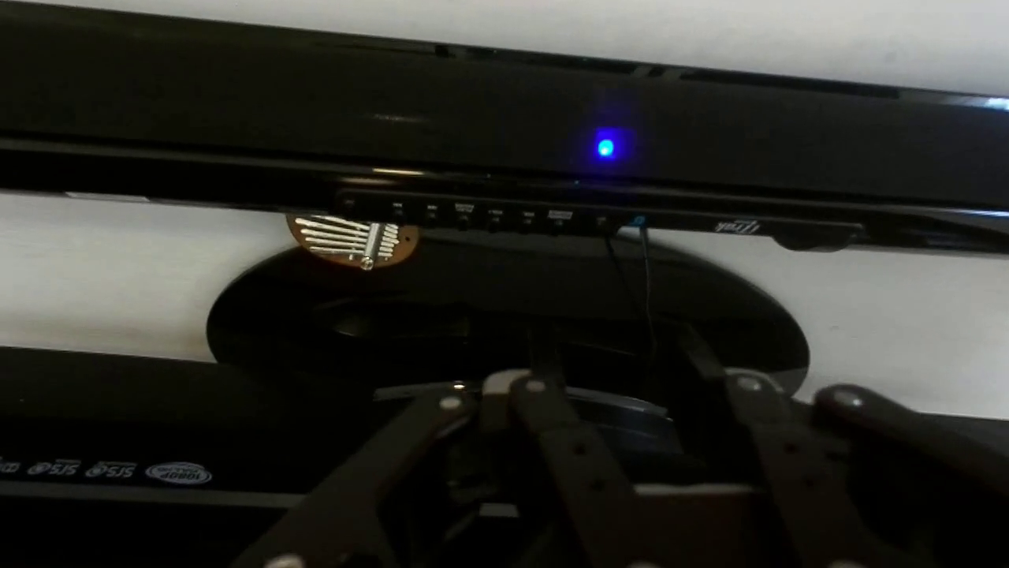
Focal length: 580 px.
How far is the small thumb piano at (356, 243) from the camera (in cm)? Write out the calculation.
Physical span ≈ 6.3 cm
Endpoints: (294, 236), (413, 251)
Span in the image = √((413 - 294)² + (251 - 236)²) = 120 px
Distance from the camera = focal length × physical span / span in the image = 580 × 6.3 / 120 = 30.4 cm
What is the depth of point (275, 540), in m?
0.08
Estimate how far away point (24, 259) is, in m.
0.34
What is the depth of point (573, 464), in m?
0.09
